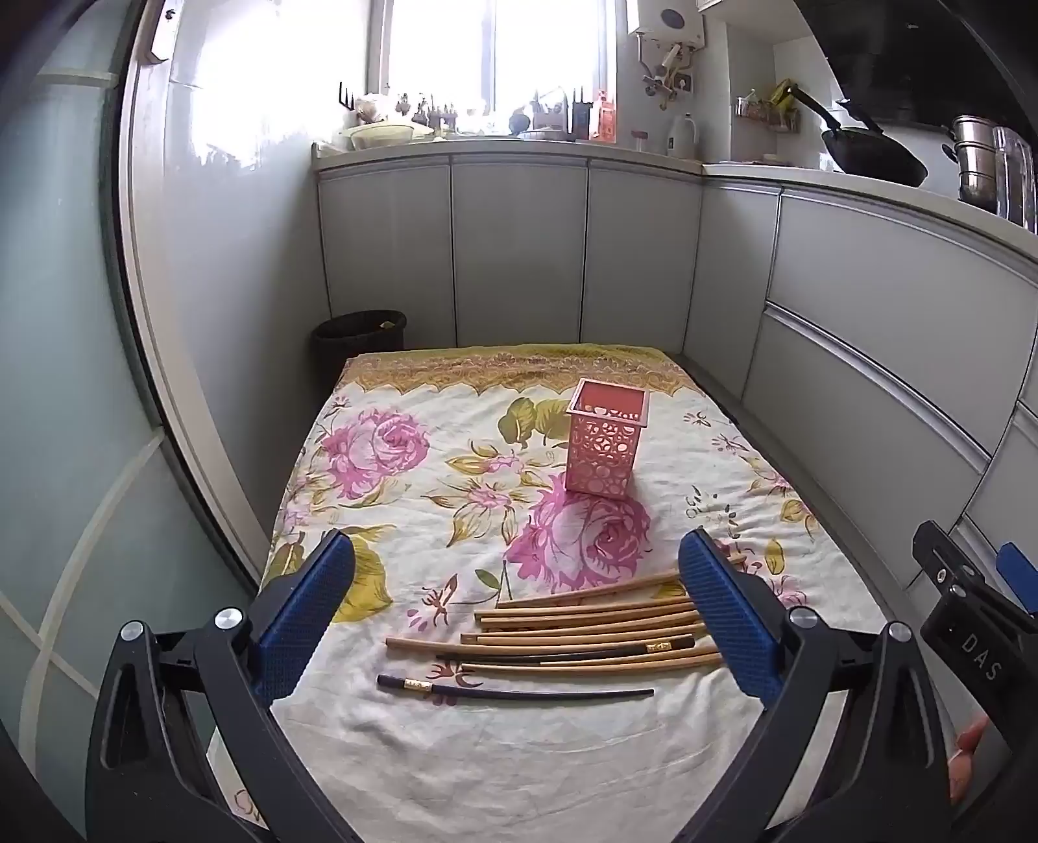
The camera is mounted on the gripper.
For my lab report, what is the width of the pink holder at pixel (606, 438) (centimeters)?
About 6.8 centimeters.
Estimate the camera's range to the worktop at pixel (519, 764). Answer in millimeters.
Maybe 188 millimeters.
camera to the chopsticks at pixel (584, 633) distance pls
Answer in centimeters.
Roughly 28.0 centimeters.
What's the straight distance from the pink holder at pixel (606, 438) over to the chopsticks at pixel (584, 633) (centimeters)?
About 18.4 centimeters.
